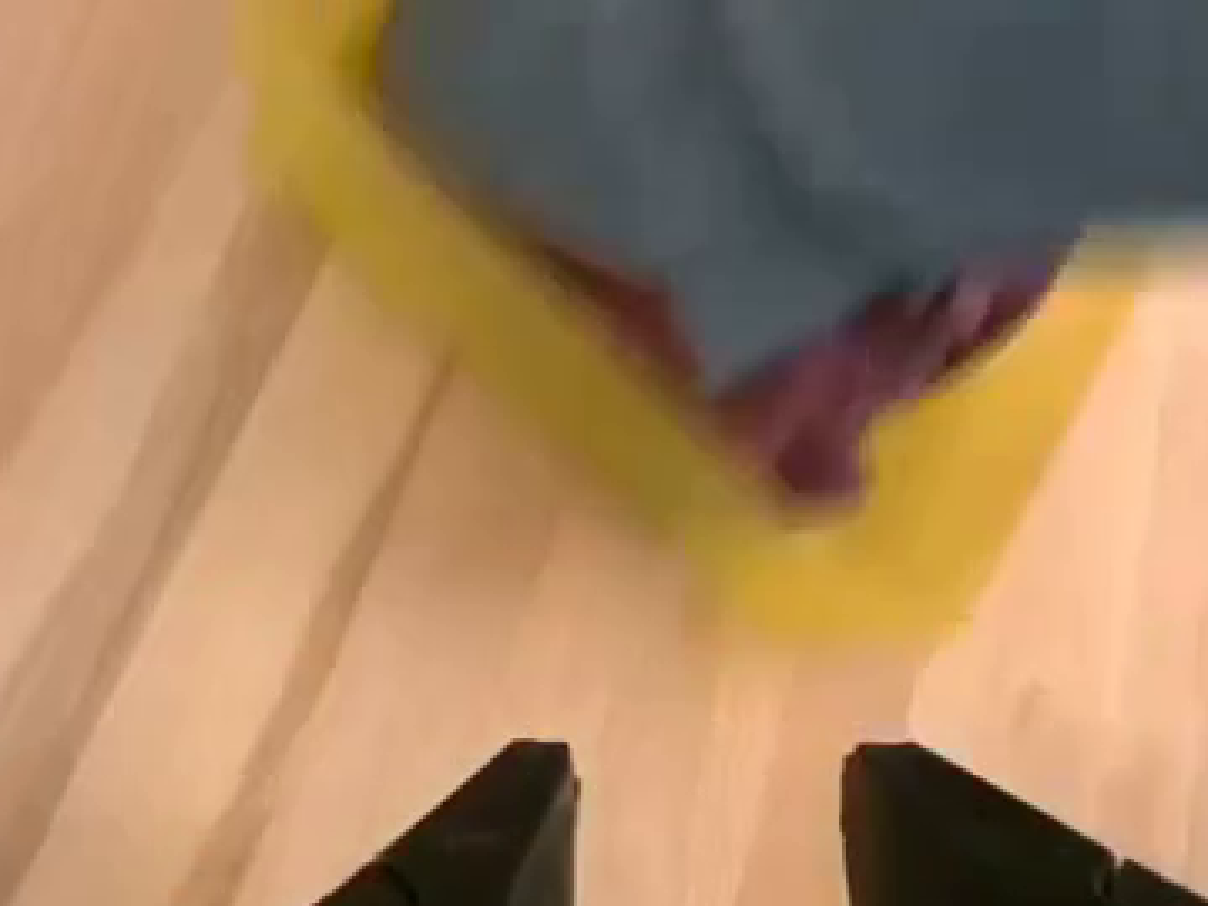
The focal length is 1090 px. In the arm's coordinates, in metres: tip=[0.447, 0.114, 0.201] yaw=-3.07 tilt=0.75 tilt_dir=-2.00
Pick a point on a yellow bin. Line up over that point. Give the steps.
Yellow bin: at (870, 575)
Where the gripper would land: (334, 838)
Offset right in the image ≈ 0.129 m
Offset up in the image ≈ 0.071 m
Image right, in the arm's axes = (cos(yaw), sin(yaw)) = (cos(-3.07), sin(-3.07)) = (-0.997, -0.072)
Image up, in the arm's axes = (-sin(yaw), cos(yaw)) = (0.072, -0.997)
Move = offset right × image right + offset up × image up = 0.129 × (-0.997, -0.072) + 0.071 × (0.072, -0.997) = (-0.124, -0.080) m
Target = tip + move = (0.447, 0.114) + (-0.124, -0.080) = (0.323, 0.034) m
Distance to move = √((-0.124)² + (-0.080)²) = 0.148 m
Lined up before moving (within 0.02 m)? 0.148 ≥ 0.02, so no
